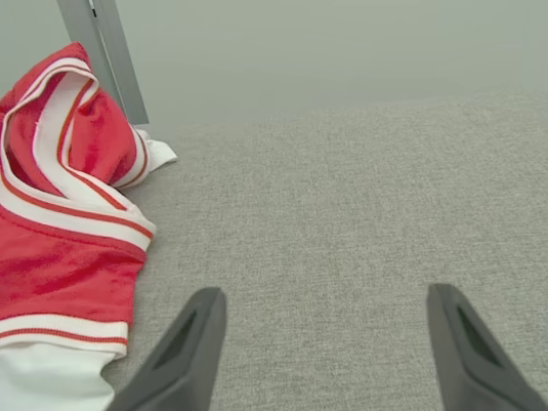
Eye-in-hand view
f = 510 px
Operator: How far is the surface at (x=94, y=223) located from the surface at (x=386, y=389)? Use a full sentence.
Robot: As the crow flies, the surface at (x=94, y=223) to the surface at (x=386, y=389) is 0.165m.
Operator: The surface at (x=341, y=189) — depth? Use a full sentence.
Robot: From the look of it, the surface at (x=341, y=189) is 0.318m from the camera.
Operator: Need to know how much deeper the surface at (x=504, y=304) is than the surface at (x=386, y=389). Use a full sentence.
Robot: Along the optical axis, the surface at (x=504, y=304) is offset behind the surface at (x=386, y=389) by 0.030m.
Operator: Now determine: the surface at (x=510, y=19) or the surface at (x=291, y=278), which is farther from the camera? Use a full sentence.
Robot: Of the surface at (x=510, y=19) and the surface at (x=291, y=278), the one farther from the camera is the surface at (x=510, y=19).
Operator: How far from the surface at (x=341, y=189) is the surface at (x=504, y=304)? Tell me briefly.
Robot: The surface at (x=504, y=304) and the surface at (x=341, y=189) are 0.127m apart.
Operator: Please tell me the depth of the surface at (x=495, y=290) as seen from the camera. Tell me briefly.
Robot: The surface at (x=495, y=290) appears at a camera distance of 0.230m.
